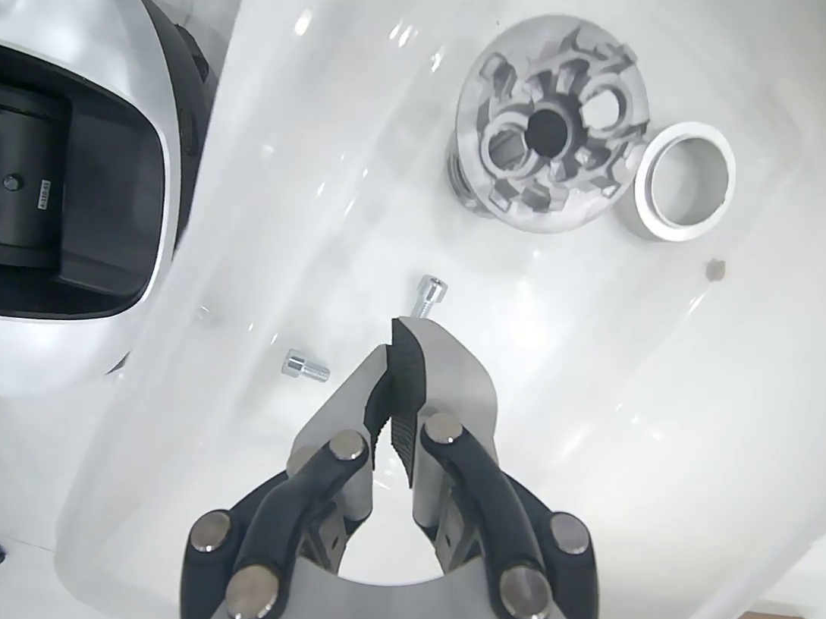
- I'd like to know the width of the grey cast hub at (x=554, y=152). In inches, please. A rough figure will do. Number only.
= 2
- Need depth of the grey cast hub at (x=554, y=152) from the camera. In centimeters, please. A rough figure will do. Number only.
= 10
